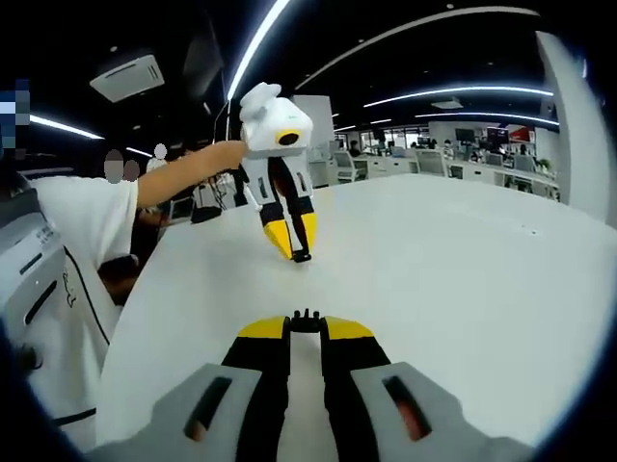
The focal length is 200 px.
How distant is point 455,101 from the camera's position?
132.72 inches

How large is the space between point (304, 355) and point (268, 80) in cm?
496.6

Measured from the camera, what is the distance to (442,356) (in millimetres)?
95

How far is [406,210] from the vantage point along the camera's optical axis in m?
0.393

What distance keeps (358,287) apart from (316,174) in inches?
189.43

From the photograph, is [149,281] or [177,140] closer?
[149,281]

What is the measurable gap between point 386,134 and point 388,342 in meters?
6.129

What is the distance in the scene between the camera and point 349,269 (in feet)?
0.724

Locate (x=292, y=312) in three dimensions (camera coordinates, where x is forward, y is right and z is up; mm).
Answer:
(168, -13, -70)

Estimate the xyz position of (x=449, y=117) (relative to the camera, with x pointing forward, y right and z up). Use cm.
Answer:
(387.8, 387.6, 311.8)

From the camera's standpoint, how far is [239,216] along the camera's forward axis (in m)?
0.531

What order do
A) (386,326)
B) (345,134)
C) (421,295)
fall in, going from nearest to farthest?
(386,326)
(421,295)
(345,134)

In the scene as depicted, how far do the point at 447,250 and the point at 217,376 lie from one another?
0.272 m

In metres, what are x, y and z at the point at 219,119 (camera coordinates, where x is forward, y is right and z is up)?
(0.825, -0.431, 0.553)

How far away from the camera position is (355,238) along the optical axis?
30.0cm

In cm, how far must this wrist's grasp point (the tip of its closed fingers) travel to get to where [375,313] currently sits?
5.2

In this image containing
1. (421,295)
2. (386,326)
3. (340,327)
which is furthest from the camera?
(421,295)

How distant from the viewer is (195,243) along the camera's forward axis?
0.367 metres

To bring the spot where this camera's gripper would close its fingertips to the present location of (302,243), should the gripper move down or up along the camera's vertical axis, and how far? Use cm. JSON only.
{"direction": "up", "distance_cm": 4.2}

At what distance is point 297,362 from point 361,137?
6.184 metres

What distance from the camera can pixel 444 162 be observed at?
6.299 ft

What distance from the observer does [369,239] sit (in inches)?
11.31

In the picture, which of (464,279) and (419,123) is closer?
(464,279)

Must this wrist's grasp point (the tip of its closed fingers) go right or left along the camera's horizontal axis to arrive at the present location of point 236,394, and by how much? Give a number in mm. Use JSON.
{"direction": "left", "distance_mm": 35}

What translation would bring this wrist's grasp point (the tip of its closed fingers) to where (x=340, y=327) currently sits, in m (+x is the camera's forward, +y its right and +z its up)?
(-0.028, 0.007, 0.004)

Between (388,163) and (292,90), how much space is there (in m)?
3.459
